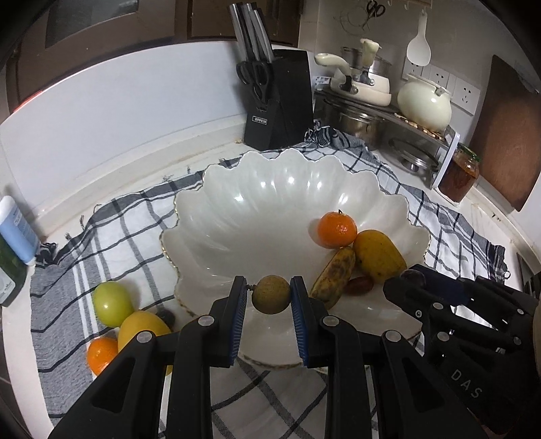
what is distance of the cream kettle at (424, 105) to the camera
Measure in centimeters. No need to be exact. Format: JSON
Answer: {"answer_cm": 32}
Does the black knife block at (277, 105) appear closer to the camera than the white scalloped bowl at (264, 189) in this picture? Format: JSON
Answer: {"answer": false}
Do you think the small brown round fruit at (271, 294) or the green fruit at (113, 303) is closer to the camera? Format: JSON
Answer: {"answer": "small brown round fruit"}
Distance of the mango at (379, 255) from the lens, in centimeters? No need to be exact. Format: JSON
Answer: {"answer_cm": 20}
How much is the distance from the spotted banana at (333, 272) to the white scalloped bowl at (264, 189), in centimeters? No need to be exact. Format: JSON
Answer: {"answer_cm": 15}
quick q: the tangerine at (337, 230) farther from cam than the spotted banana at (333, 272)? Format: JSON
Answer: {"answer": true}
